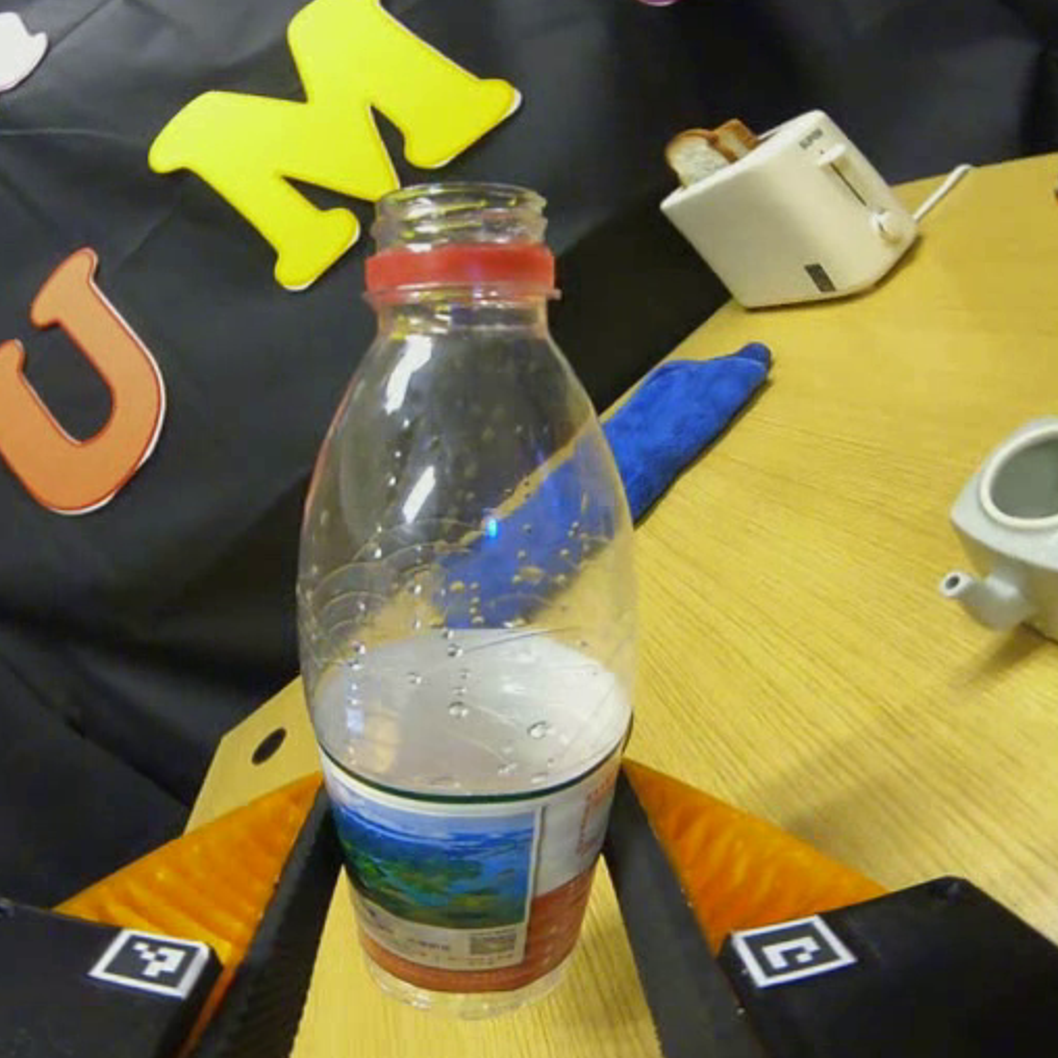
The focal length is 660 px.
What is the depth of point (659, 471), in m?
0.467
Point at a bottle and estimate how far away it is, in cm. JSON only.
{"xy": [467, 580], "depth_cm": 10.2}
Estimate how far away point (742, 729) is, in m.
0.246
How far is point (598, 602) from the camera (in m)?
0.109
